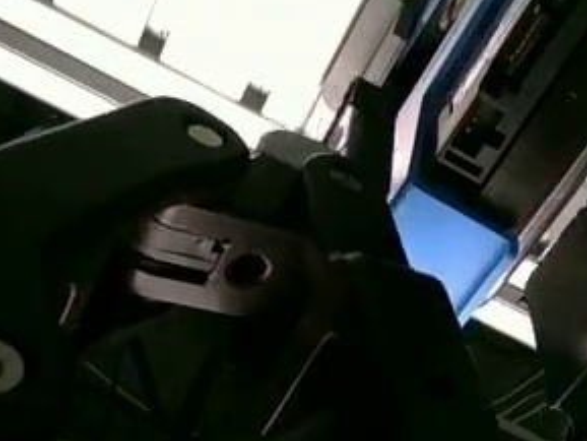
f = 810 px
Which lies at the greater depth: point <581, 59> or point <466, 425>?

Point <581, 59>

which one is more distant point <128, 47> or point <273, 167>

Point <128, 47>

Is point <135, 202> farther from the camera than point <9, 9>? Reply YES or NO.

NO

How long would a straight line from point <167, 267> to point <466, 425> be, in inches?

Roughly 1.7 in

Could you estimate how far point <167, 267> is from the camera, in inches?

Roughly 4.0 in

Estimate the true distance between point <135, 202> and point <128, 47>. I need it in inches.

Roughly 8.4 in

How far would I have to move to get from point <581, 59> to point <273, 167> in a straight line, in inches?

Roughly 1.9 in

